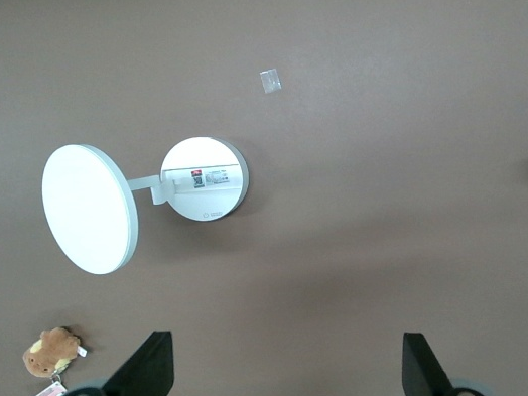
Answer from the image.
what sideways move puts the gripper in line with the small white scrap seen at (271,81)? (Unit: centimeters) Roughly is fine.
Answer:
left: 5
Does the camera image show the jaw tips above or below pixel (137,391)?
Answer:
above
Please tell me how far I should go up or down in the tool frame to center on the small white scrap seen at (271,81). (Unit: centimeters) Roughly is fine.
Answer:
up: 19
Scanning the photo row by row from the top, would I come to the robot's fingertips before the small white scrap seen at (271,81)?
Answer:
no
